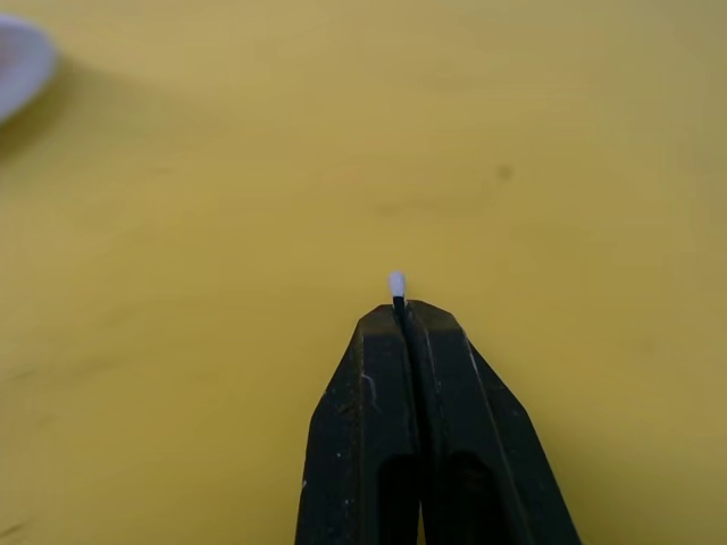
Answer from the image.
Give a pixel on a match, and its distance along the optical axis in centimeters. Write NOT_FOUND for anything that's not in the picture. (397, 284), 11.8 cm
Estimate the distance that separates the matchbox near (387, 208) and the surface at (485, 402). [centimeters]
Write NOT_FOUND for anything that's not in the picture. NOT_FOUND
